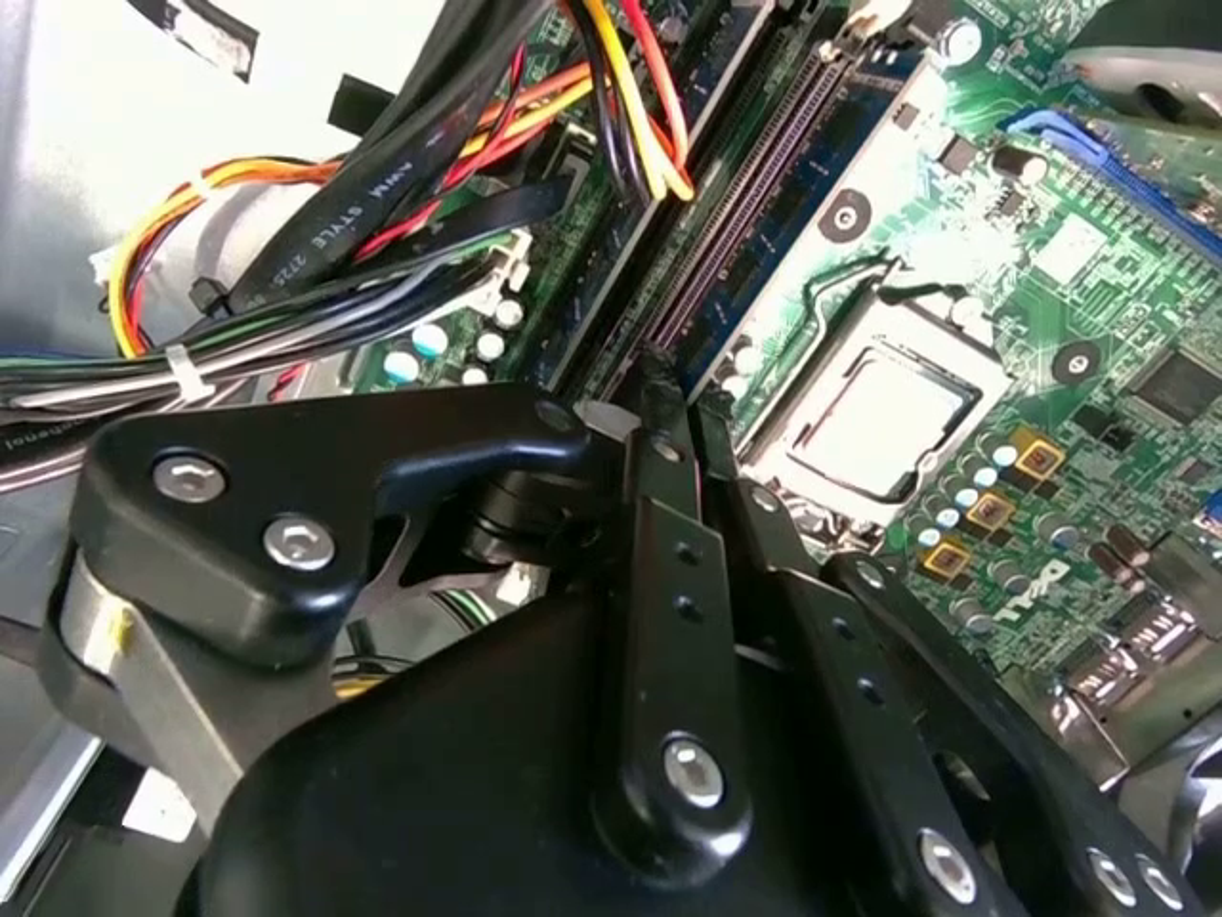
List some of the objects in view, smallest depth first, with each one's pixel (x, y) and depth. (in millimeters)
- black cable bundle: [405, 155], 96 mm
- black cable bundle: [392, 291], 117 mm
- blue cable: [1053, 127], 144 mm
- green motherboard: [1104, 323], 183 mm

